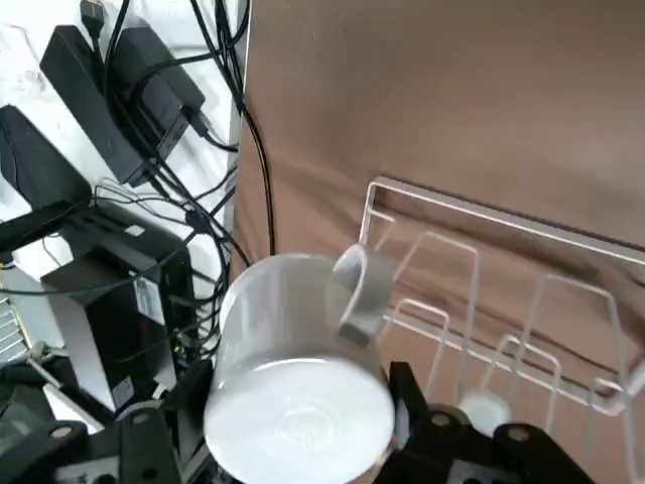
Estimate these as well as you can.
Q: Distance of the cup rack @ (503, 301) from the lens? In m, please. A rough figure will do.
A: 0.32 meters
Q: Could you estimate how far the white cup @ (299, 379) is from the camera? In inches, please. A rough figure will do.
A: 5 inches
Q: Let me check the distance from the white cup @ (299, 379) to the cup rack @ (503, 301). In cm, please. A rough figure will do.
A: 25 centimeters
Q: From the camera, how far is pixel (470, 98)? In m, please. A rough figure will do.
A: 0.26 meters
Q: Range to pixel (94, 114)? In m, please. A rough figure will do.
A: 0.38 meters
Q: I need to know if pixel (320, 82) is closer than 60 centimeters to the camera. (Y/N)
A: Y
